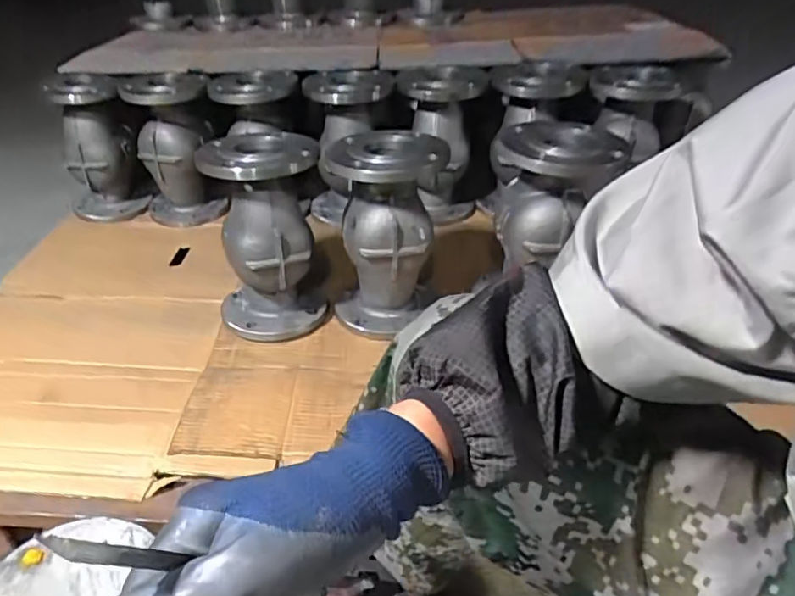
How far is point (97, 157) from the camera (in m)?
1.143
